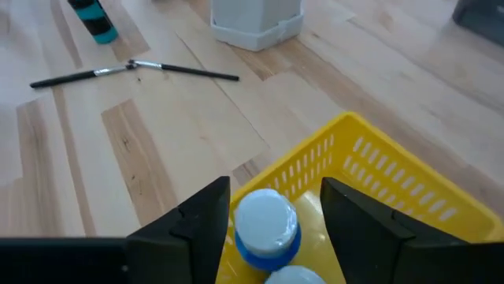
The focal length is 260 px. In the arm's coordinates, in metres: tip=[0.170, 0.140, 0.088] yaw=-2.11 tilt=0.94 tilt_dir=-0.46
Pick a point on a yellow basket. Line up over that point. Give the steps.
Yellow basket: pixel (394, 170)
Spot straight below the gripper: (277, 195)
Gap right in the picture: about 0.083 m
Gap up in the picture: about 0.037 m
Picture right, in the arm's axes = (cos(yaw), sin(yaw)) = (cos(-2.11), sin(-2.11)) = (-0.513, -0.858)
Picture up, in the arm's axes = (-sin(yaw), cos(yaw)) = (0.858, -0.513)
Move = gap right * picture right + gap up * picture up = 0.083 * (-0.513, -0.858) + 0.037 * (0.858, -0.513) = (-0.011, -0.090) m
New position = tip + move = (0.170, 0.140) + (-0.011, -0.090) = (0.159, 0.050) m
Length of the move = sqrt((-0.011)^2 + (-0.090)^2) = 0.091 m
Already lined up (within 0.02 m)? 0.091 >= 0.02, so no
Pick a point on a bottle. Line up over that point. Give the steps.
Bottle: pixel (266, 225)
Spot straight below the gripper: (277, 195)
Gap right in the picture: about -0.005 m
Gap up in the picture: about -0.013 m
Picture right, in the arm's axes = (cos(yaw), sin(yaw)) = (cos(-2.11), sin(-2.11)) = (-0.513, -0.858)
Picture up, in the arm's axes = (-sin(yaw), cos(yaw)) = (0.858, -0.513)
Move = gap right * picture right + gap up * picture up = -0.005 * (-0.513, -0.858) + (-0.013) * (0.858, -0.513) = (-0.009, 0.011) m
New position = tip + move = (0.170, 0.140) + (-0.009, 0.011) = (0.161, 0.151) m
Length of the move = sqrt((-0.009)^2 + 0.011^2) = 0.014 m
Already lined up (within 0.02 m)? 0.014 < 0.02, so yes
